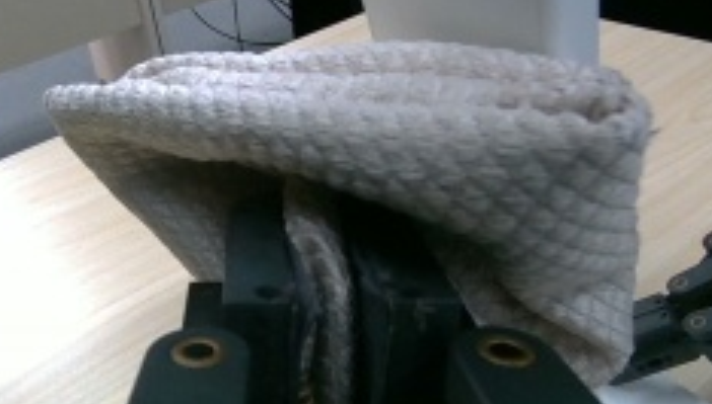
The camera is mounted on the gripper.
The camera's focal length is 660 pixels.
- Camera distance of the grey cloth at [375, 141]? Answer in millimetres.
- about 81 mm
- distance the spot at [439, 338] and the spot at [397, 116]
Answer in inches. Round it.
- about 1 in
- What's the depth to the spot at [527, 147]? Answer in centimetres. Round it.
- about 8 cm
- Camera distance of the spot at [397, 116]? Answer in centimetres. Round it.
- about 8 cm
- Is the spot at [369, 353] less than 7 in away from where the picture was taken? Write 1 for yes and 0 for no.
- 1
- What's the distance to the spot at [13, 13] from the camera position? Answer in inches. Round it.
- about 59 in
